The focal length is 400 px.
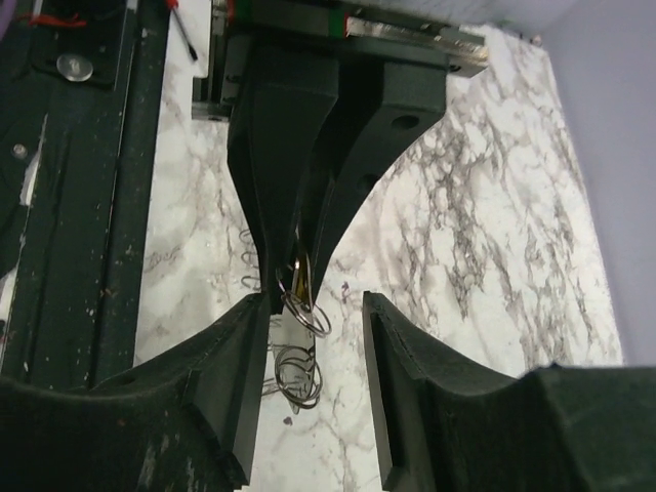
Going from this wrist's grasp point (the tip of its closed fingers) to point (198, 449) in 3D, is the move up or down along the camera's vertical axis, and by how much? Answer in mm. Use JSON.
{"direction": "down", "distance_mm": 17}

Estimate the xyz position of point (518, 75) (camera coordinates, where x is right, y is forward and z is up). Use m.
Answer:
(0.345, 0.734, 0.320)

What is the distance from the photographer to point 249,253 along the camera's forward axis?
41.5 cm

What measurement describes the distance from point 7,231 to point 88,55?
0.192 metres

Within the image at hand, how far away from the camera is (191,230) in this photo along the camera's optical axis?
0.395 meters

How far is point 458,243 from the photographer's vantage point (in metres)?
0.545

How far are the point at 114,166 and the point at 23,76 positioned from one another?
0.366ft

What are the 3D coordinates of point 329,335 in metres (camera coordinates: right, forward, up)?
(-0.002, 0.426, -0.092)

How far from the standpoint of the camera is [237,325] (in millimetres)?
107

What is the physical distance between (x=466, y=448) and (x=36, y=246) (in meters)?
0.392

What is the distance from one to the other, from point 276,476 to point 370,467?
9.9cm

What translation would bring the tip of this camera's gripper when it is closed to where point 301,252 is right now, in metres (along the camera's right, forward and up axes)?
(-0.006, 0.013, 0.018)

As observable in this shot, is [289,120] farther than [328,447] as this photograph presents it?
No

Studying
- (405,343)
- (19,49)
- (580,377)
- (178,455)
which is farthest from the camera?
(19,49)

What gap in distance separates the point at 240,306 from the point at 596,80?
85.9 cm

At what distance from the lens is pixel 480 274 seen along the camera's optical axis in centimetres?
54.6

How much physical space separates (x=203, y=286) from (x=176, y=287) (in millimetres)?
24

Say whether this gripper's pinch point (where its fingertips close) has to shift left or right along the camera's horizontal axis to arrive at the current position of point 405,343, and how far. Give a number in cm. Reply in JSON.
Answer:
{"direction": "right", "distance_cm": 2.3}

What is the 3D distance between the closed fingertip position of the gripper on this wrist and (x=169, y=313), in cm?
26.1

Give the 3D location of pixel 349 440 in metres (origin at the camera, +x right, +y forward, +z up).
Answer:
(0.018, 0.402, -0.192)

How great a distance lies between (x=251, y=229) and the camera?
188 millimetres

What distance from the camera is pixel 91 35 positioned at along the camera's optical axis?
1.319 ft

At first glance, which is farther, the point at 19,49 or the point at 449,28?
the point at 19,49

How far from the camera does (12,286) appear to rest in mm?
319

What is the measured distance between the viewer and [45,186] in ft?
1.154

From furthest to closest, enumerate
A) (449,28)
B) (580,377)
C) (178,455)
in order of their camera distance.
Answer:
(449,28), (178,455), (580,377)

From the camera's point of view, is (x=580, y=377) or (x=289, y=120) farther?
(x=289, y=120)
